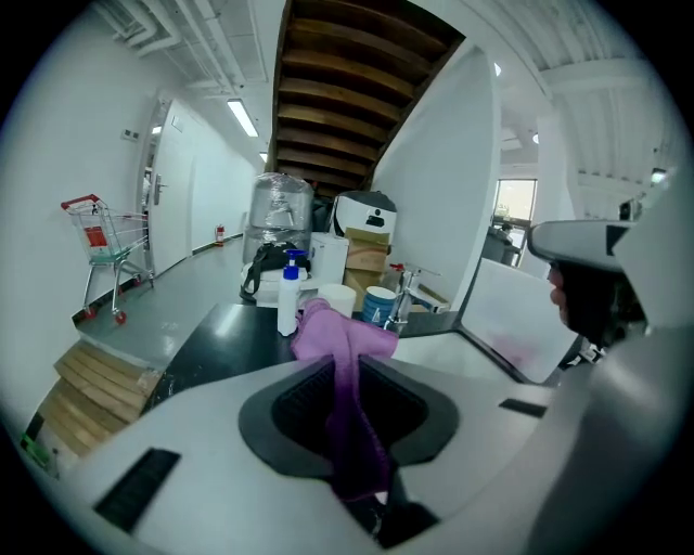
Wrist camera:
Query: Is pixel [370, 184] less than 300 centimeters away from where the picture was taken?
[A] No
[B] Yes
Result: [B]
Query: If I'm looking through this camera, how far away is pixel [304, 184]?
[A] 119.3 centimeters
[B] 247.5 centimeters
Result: [A]
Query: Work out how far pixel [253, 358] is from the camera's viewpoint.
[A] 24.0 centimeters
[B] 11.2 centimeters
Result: [A]
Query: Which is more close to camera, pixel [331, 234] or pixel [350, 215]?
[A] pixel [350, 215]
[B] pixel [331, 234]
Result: [B]
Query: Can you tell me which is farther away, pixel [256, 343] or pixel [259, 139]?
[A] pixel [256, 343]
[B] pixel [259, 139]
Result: [B]
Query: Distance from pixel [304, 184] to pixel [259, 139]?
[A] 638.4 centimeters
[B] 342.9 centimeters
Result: [B]
